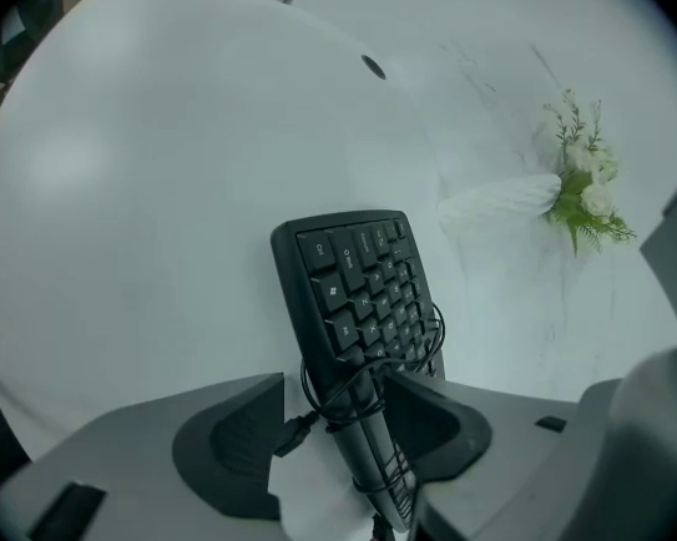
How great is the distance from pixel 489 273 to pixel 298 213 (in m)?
0.41

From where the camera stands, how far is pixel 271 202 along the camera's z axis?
12.9cm

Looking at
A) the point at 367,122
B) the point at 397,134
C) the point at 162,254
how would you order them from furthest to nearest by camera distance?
the point at 397,134 → the point at 367,122 → the point at 162,254

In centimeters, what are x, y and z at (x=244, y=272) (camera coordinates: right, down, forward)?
(-5.9, 0.1, 11.1)

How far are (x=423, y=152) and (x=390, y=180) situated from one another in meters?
0.17

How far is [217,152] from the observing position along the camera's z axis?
0.345ft

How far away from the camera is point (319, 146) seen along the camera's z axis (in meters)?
0.17

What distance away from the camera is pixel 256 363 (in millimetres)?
106

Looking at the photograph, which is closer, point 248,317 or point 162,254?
point 162,254

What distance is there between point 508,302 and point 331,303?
42.4 centimetres

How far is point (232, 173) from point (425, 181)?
32.1 cm

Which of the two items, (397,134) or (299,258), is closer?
(299,258)

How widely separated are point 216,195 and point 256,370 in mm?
116

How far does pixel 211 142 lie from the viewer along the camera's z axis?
0.336ft

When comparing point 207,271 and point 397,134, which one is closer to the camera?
point 207,271

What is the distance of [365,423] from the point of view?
105 mm

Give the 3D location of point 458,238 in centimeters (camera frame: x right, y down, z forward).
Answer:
(26.3, -7.2, 37.2)

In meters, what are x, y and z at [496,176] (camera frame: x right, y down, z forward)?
(0.307, -0.188, 0.283)

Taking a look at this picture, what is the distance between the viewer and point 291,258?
0.12 m

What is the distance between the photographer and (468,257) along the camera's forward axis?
0.37 m

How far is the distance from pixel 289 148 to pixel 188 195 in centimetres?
9.2

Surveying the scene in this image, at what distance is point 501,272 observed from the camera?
31.9 centimetres

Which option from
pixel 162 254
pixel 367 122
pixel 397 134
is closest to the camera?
pixel 162 254
